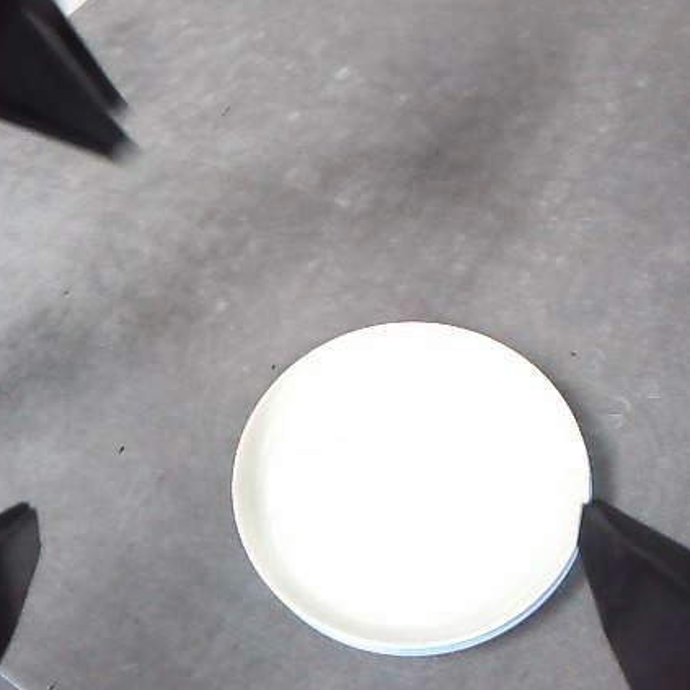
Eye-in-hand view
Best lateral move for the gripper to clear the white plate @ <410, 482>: left.
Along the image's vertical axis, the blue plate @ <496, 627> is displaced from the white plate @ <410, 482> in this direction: down.
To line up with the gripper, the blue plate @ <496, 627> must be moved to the left in this image.
